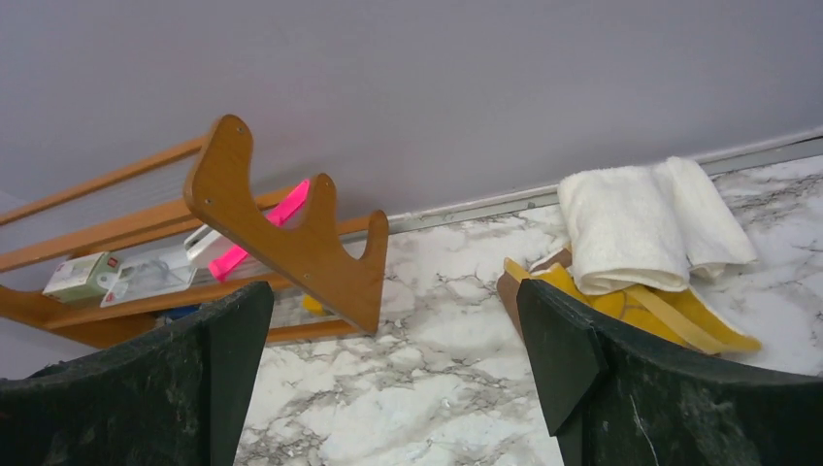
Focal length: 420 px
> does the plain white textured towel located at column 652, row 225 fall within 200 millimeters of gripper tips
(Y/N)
N
